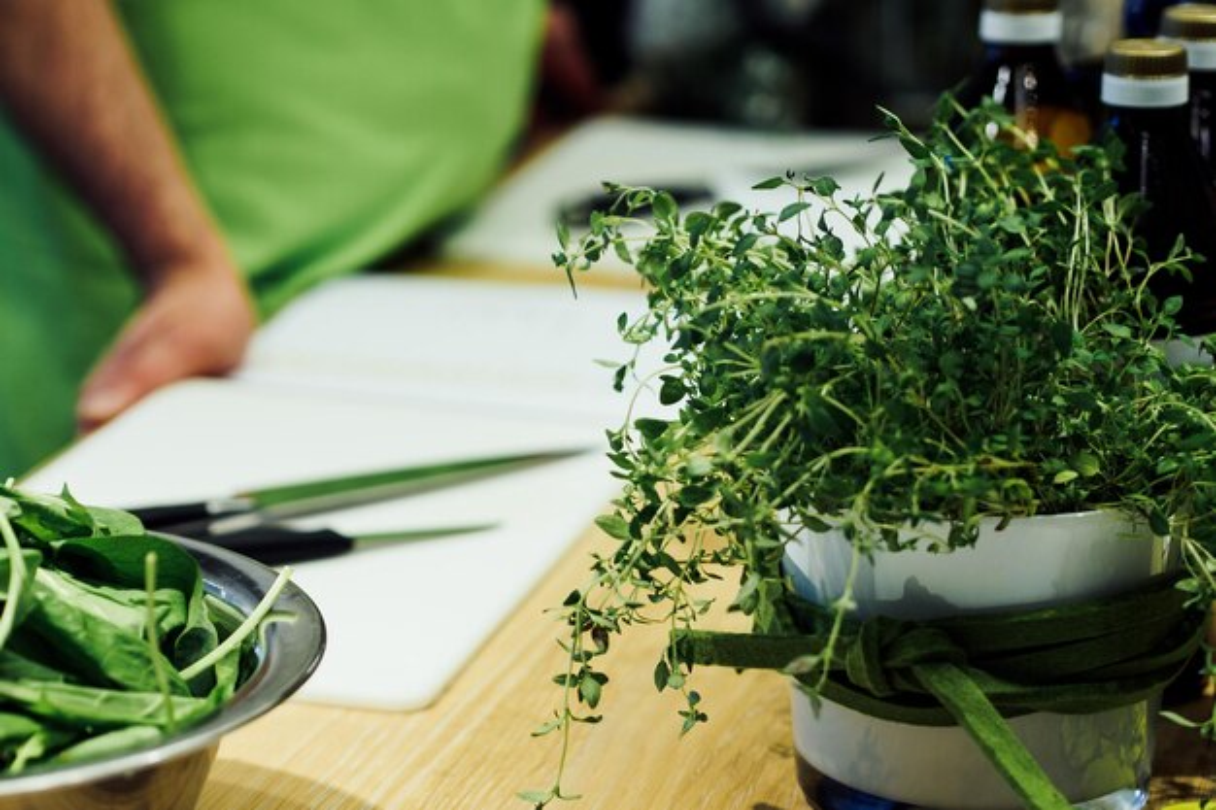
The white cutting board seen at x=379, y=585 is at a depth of 1328 mm.
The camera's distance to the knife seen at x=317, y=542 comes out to 1340 mm.
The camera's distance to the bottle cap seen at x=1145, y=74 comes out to 1139 mm.
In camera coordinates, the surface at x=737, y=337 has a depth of 1059 mm.
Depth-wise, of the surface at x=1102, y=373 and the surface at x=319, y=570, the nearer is the surface at x=1102, y=373.
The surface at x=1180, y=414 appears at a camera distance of 1045 mm.
